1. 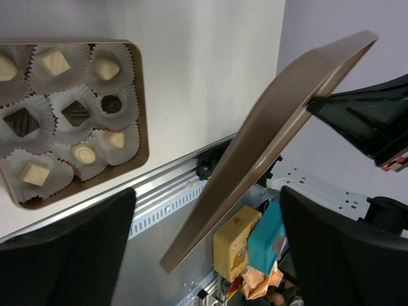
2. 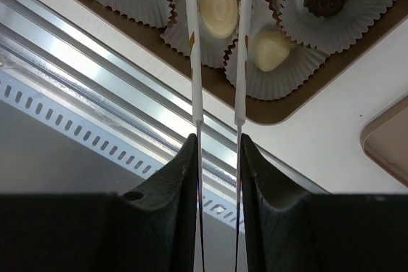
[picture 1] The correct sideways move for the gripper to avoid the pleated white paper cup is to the right.
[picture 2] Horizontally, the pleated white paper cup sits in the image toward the right.
